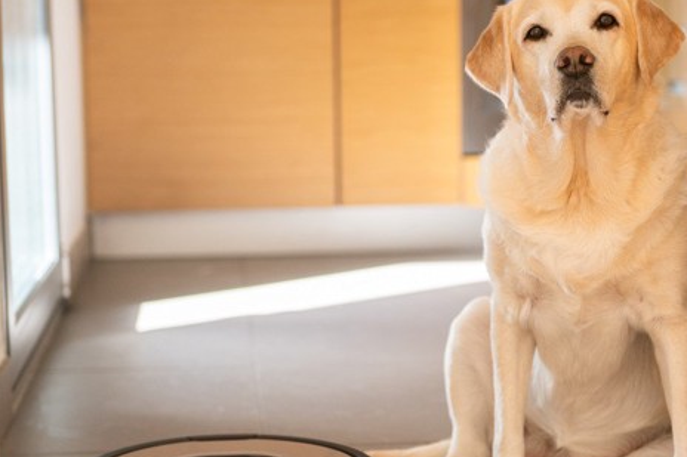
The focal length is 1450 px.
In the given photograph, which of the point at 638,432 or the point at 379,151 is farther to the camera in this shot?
the point at 379,151

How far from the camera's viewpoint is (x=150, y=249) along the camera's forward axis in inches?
250

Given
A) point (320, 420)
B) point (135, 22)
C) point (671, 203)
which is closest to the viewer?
point (671, 203)

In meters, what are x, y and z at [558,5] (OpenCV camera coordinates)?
(0.40, -0.41, 2.68)

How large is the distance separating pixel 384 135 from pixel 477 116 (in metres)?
0.42

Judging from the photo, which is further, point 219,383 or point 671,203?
point 219,383

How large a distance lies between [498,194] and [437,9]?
3.56 meters

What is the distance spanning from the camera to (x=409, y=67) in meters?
6.32

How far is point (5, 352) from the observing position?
3731 mm

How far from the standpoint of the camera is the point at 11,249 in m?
4.05

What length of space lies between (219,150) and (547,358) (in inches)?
143

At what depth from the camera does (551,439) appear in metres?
2.99

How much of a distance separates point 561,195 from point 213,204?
3771 mm

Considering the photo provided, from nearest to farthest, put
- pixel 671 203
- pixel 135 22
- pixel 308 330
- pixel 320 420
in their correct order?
pixel 671 203 < pixel 320 420 < pixel 308 330 < pixel 135 22

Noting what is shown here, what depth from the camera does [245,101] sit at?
6.32 metres

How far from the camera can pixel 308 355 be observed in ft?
14.4

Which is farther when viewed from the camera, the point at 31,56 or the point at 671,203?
the point at 31,56

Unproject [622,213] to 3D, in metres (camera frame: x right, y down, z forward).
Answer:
(0.52, -0.03, 2.69)

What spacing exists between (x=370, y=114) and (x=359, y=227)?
497 mm

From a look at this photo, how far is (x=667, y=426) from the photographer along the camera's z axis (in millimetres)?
2934

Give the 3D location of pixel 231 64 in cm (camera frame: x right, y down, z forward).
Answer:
(-48, -71, 629)

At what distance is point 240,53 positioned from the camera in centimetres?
629

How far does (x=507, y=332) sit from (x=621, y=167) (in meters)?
0.39
